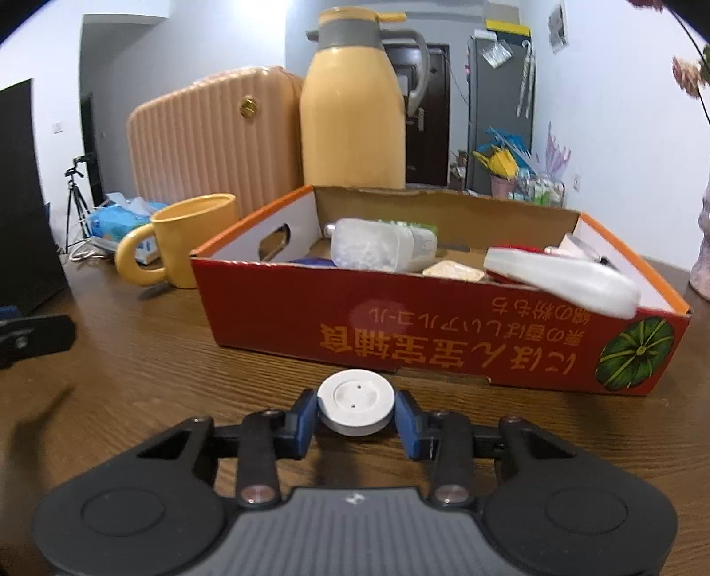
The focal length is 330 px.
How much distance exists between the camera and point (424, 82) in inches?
12.84

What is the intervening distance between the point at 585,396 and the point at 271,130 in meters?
0.427

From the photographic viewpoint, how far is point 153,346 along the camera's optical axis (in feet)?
0.747

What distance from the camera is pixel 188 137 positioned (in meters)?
0.376

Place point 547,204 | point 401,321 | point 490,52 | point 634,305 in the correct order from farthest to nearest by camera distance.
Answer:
point 490,52, point 547,204, point 401,321, point 634,305

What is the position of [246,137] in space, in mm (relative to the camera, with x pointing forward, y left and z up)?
(366, 144, 238)

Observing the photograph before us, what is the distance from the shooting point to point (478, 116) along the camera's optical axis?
7.325ft

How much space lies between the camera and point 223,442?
89 mm

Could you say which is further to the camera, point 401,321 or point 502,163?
point 502,163

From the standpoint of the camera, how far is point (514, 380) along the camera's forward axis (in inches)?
7.09

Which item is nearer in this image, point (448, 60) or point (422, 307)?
point (422, 307)

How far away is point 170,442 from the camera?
7.4 centimetres

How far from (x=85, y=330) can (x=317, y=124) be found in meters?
0.347

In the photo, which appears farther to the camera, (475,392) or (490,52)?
(490,52)

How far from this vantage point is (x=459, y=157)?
11.149ft

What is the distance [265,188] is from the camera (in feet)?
1.320

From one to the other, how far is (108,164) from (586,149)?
460.2 centimetres

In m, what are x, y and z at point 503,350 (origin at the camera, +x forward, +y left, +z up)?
(0.169, -0.081, -0.017)

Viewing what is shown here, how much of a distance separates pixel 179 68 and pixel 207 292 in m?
3.393

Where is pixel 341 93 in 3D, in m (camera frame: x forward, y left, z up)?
(0.320, 0.019, 0.265)

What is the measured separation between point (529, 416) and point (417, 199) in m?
0.265

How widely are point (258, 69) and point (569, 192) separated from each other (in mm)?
1768

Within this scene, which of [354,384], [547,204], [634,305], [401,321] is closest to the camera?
[634,305]
